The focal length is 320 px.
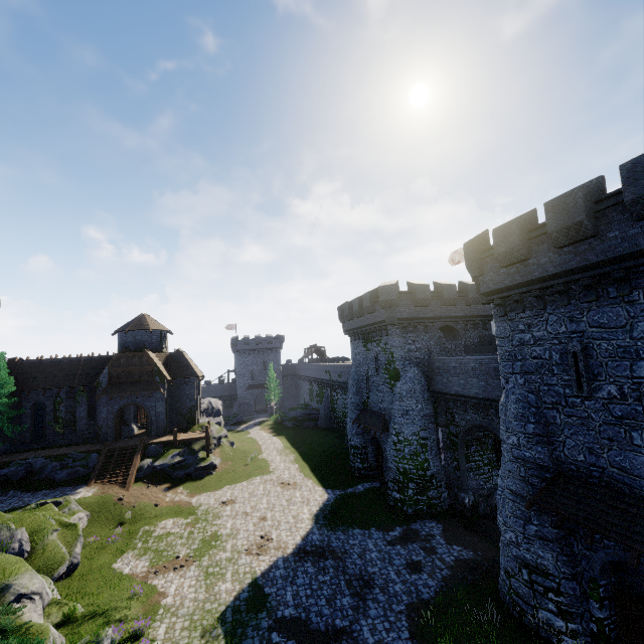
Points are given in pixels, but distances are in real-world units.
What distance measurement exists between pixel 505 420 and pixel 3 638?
68.2ft

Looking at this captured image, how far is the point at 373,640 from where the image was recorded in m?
13.2

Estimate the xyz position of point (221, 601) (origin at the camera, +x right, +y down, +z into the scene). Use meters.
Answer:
(-4.80, 13.39, 15.44)

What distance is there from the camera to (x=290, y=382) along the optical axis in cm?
7681

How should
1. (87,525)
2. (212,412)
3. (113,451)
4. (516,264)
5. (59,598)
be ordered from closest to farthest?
1. (516,264)
2. (59,598)
3. (87,525)
4. (113,451)
5. (212,412)

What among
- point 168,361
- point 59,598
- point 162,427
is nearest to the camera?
point 59,598

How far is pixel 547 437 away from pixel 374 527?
44.5 feet

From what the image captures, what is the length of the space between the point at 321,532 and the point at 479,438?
515 inches

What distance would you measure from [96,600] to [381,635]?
13.7m

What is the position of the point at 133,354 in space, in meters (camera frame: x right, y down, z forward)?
(-20.14, 3.49, 34.38)

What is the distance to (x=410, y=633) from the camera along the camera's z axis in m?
13.4

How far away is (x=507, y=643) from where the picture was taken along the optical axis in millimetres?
12734

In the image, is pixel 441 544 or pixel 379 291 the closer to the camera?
pixel 441 544

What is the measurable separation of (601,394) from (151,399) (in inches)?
1447

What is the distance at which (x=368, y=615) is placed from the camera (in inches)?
570

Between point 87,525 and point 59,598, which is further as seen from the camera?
point 87,525

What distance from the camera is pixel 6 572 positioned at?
1340cm

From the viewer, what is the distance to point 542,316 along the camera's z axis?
13633mm

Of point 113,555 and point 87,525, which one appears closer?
point 113,555

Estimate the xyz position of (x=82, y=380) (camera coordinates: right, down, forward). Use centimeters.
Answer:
(-2625, 644, 3522)

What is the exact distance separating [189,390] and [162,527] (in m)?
17.3

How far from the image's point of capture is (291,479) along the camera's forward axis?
99.5 ft

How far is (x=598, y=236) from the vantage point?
11.1 metres
